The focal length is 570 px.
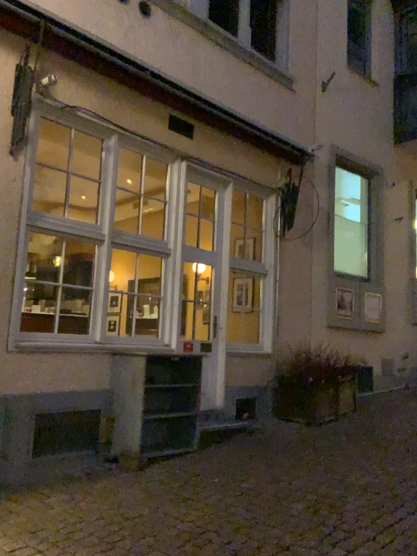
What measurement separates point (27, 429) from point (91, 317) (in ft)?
3.44

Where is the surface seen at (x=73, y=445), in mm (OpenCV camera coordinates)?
(-1109, 1367, 4704)

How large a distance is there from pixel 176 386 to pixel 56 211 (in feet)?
6.03

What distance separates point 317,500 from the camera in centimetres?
389

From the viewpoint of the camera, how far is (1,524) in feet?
11.5

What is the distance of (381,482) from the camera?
13.9ft

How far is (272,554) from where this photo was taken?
314 cm

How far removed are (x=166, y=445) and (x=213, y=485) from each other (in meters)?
0.74

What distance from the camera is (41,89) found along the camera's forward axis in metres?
4.59

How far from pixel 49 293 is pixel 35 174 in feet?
3.30

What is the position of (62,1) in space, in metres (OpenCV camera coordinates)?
(-1.22, -2.31, 4.64)

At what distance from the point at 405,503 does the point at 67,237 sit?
324cm

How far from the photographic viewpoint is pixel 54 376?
465 cm

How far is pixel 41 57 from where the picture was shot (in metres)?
4.56

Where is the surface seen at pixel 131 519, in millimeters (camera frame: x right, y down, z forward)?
(-478, 1498, 3589)

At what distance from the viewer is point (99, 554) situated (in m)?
3.13

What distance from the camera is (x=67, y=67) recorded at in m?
4.73
